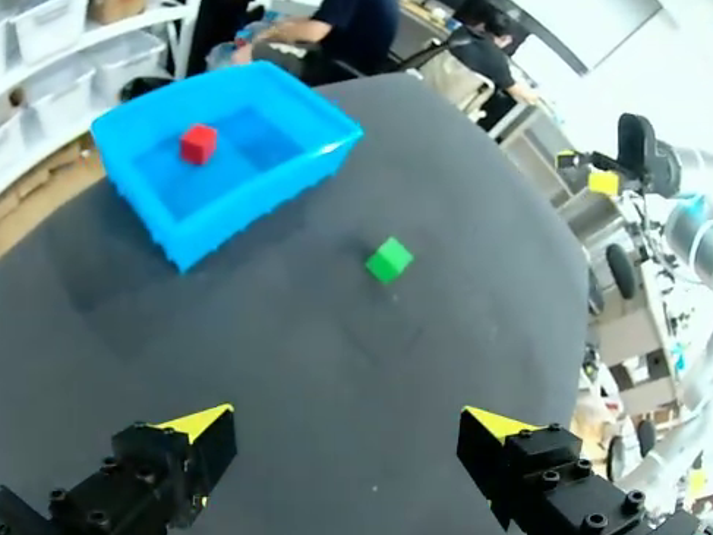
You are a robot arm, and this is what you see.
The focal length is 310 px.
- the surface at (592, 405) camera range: 133 centimeters
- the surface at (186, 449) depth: 6 centimeters
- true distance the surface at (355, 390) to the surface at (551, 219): 67 centimeters
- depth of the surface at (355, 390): 25 centimeters
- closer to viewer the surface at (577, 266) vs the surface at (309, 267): the surface at (309, 267)
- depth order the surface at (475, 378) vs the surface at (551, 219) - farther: the surface at (551, 219)
